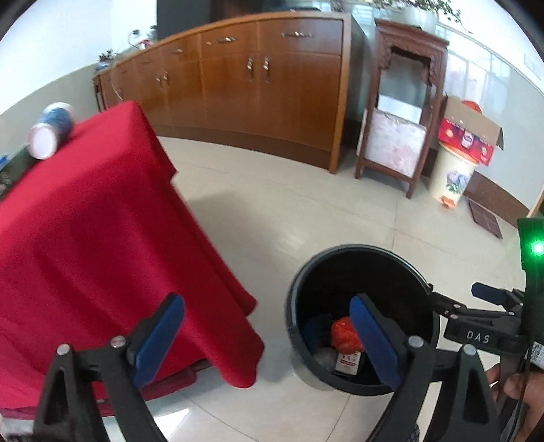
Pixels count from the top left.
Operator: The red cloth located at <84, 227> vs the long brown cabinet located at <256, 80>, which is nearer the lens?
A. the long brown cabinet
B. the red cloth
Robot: B
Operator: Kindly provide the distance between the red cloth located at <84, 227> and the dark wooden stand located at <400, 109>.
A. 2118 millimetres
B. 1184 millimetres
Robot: B
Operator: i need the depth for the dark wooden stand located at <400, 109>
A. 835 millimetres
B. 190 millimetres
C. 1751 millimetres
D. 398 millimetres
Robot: A
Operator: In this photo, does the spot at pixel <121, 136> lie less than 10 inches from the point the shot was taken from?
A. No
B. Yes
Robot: B
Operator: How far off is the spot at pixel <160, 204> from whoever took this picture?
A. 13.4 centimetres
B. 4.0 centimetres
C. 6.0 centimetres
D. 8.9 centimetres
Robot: A
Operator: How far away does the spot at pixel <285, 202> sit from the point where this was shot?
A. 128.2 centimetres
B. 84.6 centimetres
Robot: B
